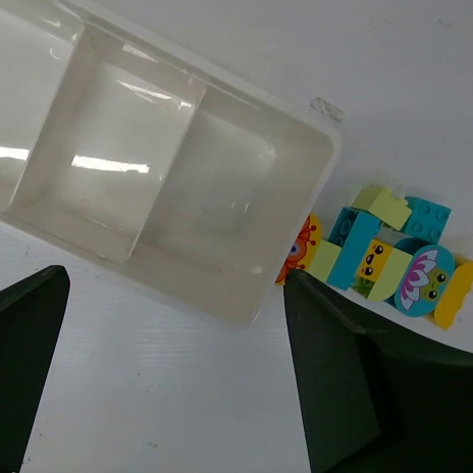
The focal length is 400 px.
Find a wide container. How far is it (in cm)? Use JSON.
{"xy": [313, 137], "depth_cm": 25.5}
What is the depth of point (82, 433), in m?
0.367
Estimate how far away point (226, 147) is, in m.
0.328
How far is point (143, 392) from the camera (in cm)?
36.3
